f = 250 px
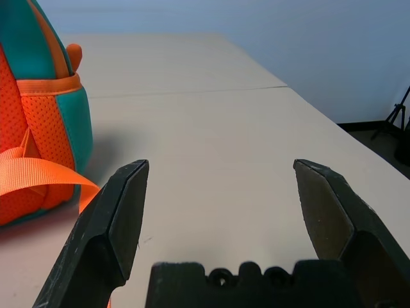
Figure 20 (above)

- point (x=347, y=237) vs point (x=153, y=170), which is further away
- point (x=153, y=170)
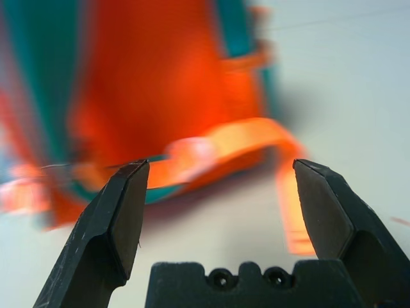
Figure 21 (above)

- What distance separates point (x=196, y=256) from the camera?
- about 0.222 metres
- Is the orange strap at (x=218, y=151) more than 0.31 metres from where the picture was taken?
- no
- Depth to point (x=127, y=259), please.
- about 0.091 metres
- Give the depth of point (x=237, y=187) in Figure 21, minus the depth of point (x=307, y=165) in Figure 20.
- 0.148 metres
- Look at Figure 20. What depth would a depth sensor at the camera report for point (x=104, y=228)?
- about 0.076 metres
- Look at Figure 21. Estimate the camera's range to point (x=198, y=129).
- about 0.219 metres
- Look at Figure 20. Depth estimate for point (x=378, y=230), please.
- about 0.073 metres
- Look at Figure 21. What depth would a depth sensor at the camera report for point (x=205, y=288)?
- about 0.059 metres
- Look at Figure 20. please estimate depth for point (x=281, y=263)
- about 0.191 metres
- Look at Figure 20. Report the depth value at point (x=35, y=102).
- about 0.185 metres
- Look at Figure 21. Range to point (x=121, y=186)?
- about 0.094 metres
